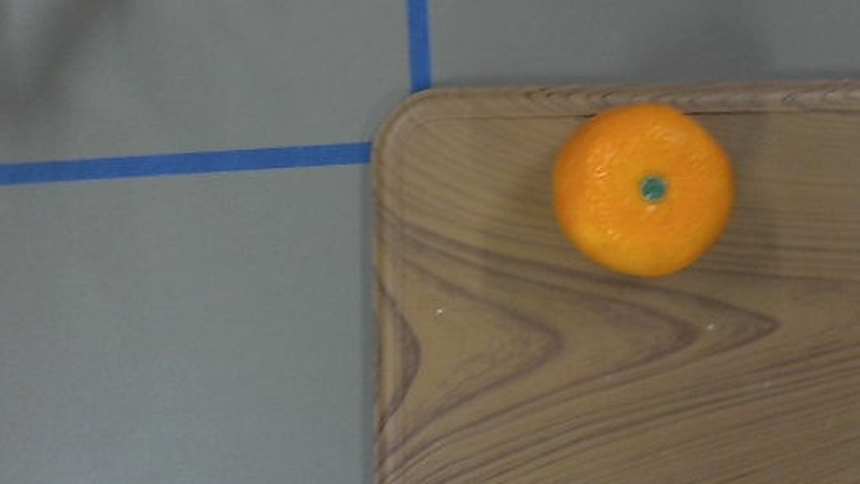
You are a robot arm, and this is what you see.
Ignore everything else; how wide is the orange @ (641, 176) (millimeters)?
Looks like 68 millimeters.
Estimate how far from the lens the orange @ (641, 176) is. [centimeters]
Approximately 29.5 centimeters.
